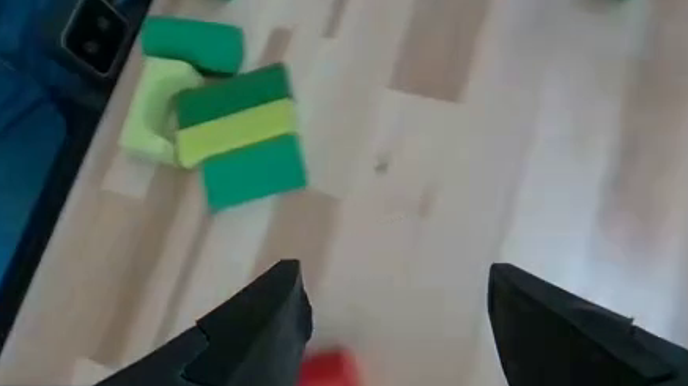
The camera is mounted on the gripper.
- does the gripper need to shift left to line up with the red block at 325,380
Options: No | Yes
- Yes
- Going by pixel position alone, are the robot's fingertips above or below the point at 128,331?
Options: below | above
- above
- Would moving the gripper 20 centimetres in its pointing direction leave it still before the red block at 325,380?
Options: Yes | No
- No
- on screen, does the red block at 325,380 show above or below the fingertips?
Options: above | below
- below
